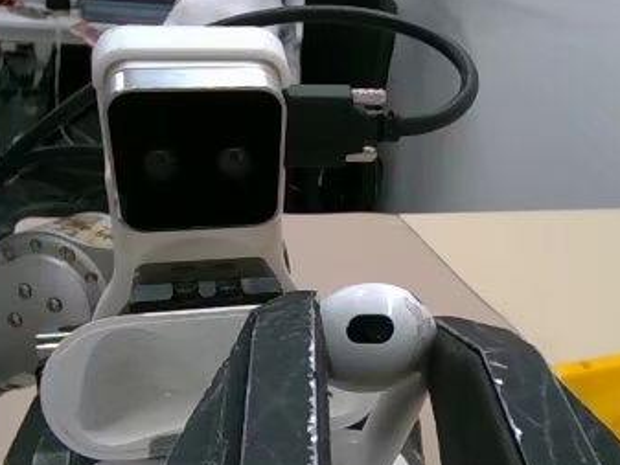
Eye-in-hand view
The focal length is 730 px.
camera depth of the point at (363, 140) (mm) = 190
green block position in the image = Not found.
the point at (256, 228) / the open case at pixel (122, 458) distance (mm) = 66
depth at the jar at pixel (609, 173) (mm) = Not in the image.
the point at (24, 313) z distance from camera (mm) = 253
